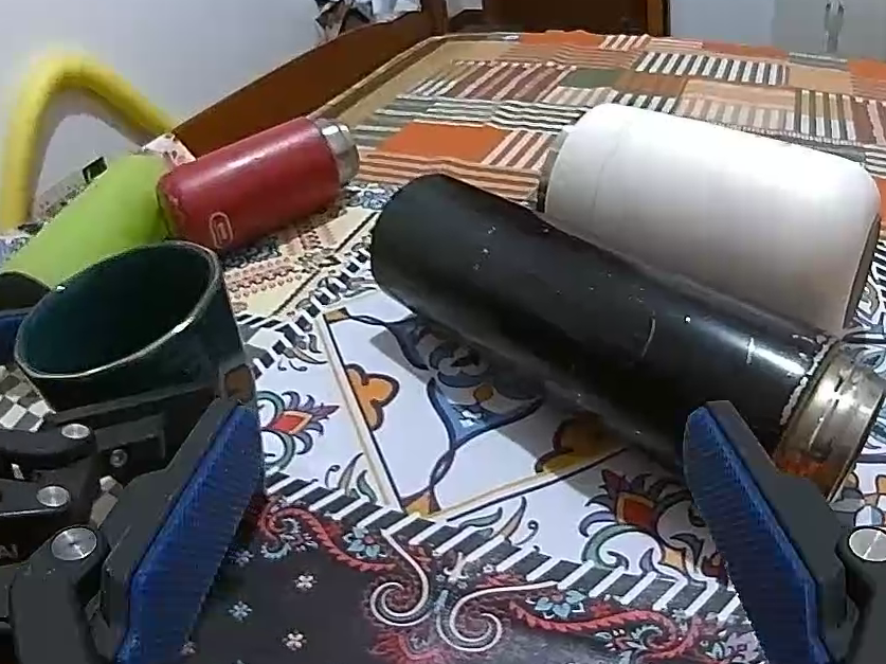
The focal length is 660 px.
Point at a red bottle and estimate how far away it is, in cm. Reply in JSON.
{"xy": [277, 177], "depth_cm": 31.2}
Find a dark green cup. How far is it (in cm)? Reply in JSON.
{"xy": [143, 320], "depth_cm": 17.5}
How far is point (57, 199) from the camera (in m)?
1.013
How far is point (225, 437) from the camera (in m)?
0.093
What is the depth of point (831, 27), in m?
1.186
